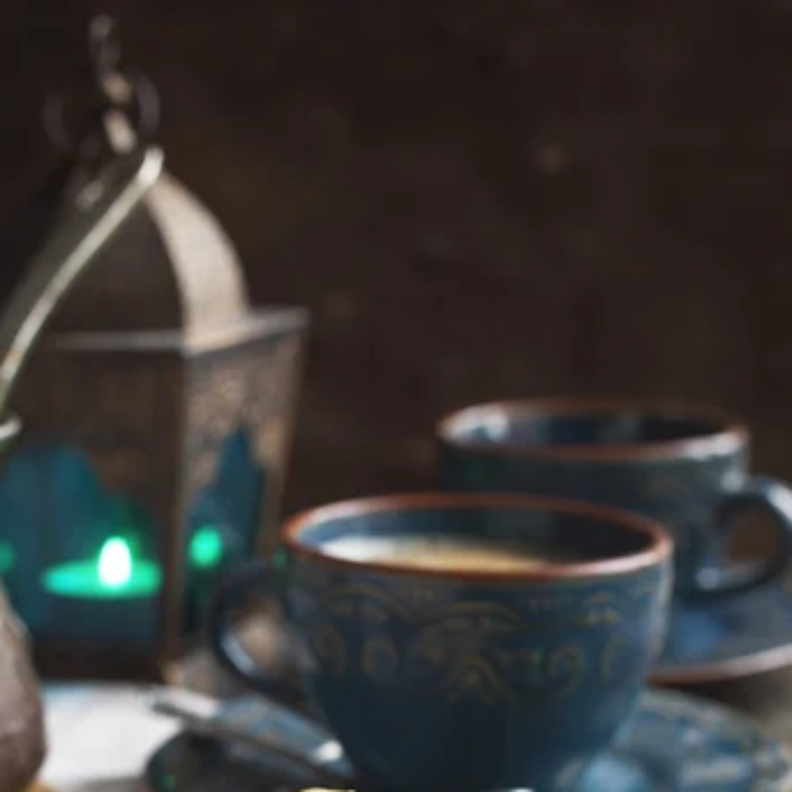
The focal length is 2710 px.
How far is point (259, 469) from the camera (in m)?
0.77
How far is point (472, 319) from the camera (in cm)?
95.4
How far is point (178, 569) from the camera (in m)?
0.72
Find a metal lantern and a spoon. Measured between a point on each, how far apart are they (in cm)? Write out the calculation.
Metal lantern: pixel (128, 405), depth ≈ 70.2 cm
Spoon: pixel (326, 758), depth ≈ 65.3 cm
Gap in the image plane ≈ 10.4 cm
Depth gap = 70.2 − 65.3 = 4.9 cm
Total distance = √(gap in the image plane² + depth gap²) = √(10.4² + 4.9²) = 11.5 cm
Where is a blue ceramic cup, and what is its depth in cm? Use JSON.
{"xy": [462, 633], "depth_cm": 59.8}
